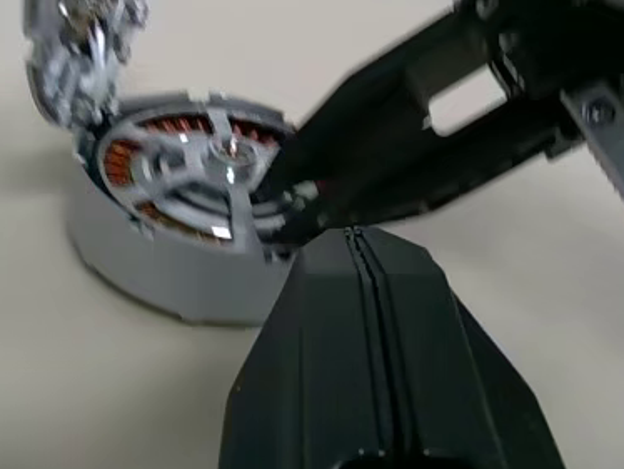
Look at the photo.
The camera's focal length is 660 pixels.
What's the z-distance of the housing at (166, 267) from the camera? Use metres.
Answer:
0.172 m
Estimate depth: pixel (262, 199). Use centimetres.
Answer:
18.8 cm
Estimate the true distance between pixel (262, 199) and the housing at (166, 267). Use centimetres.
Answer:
3.5 cm
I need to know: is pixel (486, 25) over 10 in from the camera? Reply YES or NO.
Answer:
NO
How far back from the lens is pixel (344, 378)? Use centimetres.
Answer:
6.3 cm
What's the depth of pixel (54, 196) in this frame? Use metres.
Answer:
0.208 m
